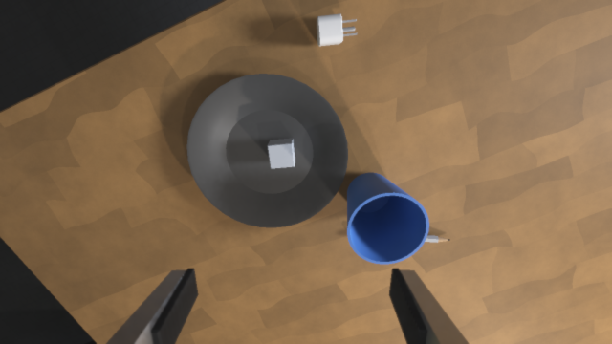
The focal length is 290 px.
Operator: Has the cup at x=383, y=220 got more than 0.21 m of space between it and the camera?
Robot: yes
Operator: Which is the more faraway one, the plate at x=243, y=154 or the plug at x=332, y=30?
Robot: Of the pair the plate at x=243, y=154 and the plug at x=332, y=30, the one farther out is the plate.
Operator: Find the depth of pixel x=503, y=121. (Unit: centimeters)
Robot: Pixel x=503, y=121 sits 35.9 cm from the camera.
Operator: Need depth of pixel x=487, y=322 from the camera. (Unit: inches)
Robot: In this image, the depth of pixel x=487, y=322 is roughly 18.5 in.
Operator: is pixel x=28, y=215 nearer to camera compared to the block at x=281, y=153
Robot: no
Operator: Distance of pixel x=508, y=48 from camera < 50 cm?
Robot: yes
